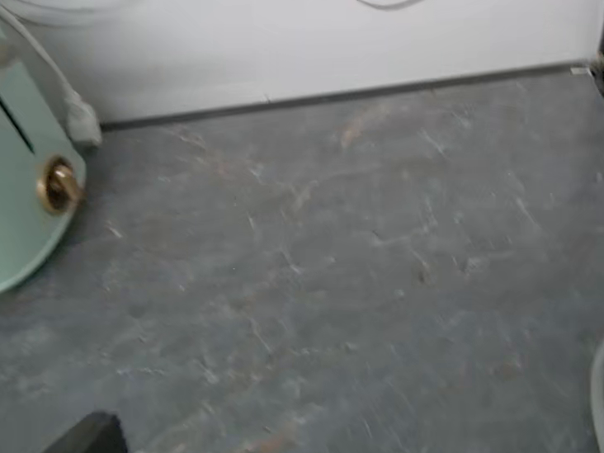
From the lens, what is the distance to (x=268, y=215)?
43.2 cm

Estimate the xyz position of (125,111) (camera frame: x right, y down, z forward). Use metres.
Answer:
(-0.167, -0.107, 0.562)

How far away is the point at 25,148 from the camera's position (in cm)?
39.0

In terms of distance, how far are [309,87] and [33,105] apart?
9.14 inches

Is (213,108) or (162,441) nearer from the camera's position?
(162,441)

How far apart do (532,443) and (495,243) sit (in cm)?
12.3

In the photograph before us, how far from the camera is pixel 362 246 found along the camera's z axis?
39.8cm

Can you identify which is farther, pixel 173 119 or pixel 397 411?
pixel 173 119

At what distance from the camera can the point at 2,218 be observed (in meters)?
0.386

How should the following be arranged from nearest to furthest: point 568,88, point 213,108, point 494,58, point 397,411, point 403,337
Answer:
point 397,411
point 403,337
point 568,88
point 494,58
point 213,108

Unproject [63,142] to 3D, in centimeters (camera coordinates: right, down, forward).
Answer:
(-17.0, -6.1, 43.7)

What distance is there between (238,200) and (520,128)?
9.32 inches

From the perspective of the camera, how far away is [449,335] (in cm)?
34.5

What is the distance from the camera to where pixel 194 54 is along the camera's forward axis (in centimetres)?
51.4

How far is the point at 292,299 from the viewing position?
1.258 feet

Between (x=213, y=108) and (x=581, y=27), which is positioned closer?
(x=581, y=27)

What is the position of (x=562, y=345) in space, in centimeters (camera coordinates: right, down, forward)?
(15.6, 6.6, 32.5)

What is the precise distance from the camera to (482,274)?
14.36 inches

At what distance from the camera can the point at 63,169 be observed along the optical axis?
41.1cm

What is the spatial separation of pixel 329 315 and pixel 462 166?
0.505ft

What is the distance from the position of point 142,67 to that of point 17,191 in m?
0.181

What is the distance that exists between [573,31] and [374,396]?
0.367m

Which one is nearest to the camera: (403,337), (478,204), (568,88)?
(403,337)
